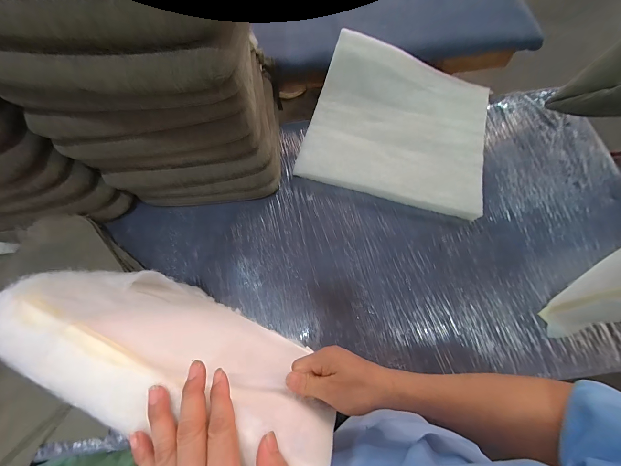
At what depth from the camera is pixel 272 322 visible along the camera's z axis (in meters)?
0.717

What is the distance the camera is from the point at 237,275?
2.528 feet

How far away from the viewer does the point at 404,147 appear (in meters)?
0.877

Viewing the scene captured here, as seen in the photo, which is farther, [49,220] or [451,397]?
[49,220]

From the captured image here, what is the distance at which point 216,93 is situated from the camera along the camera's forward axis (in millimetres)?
487

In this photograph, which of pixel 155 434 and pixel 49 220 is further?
pixel 49 220

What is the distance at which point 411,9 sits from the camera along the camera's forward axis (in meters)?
0.995

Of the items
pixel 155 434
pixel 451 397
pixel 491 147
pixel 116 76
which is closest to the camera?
pixel 155 434

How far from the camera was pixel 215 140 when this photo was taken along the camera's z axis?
0.613 metres

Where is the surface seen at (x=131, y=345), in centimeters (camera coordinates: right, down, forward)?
(-19.5, 12.3, 29.7)

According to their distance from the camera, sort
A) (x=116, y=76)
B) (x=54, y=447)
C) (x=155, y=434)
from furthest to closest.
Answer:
(x=54, y=447), (x=116, y=76), (x=155, y=434)

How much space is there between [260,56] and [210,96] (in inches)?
18.71

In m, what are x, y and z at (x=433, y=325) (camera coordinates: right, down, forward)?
(0.316, 0.238, 0.704)

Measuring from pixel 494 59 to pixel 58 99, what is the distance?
1218 millimetres

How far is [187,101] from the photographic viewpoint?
1.589 ft

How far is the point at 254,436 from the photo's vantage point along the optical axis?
25.1 cm

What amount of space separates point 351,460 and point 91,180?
0.832 meters

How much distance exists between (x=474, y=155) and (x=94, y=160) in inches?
40.27

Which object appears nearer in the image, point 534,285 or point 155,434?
point 155,434

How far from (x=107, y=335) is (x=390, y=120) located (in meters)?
0.924

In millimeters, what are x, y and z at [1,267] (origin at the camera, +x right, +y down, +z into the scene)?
(-895, 99, 793)

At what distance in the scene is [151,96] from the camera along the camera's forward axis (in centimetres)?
43.9

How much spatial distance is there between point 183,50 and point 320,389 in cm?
48.8
